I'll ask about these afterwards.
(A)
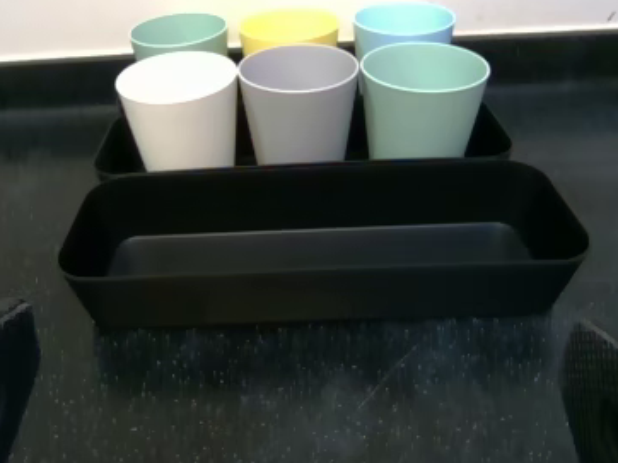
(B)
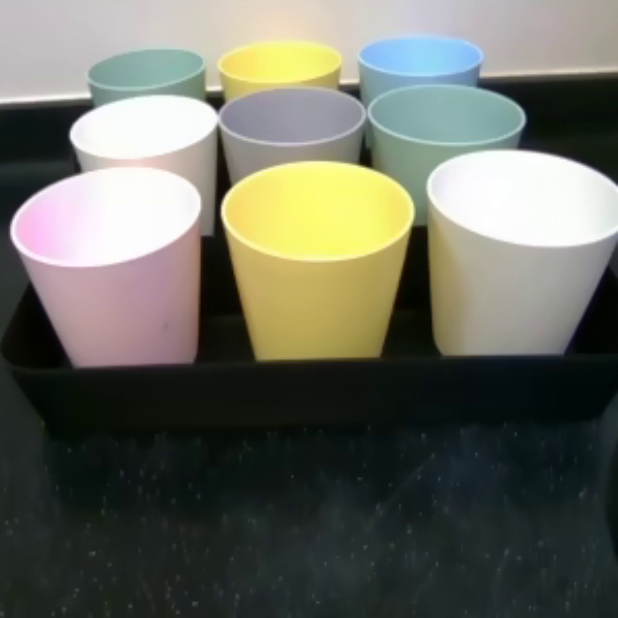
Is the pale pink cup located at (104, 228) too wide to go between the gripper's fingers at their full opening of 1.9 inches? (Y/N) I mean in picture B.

Y.

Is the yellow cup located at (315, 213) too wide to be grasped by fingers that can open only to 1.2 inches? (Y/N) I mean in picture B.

Y.

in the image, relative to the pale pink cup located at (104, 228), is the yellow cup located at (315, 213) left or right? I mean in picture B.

right

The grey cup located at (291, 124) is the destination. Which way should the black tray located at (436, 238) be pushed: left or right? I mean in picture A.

left

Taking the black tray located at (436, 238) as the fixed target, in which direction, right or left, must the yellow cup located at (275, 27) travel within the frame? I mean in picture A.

right

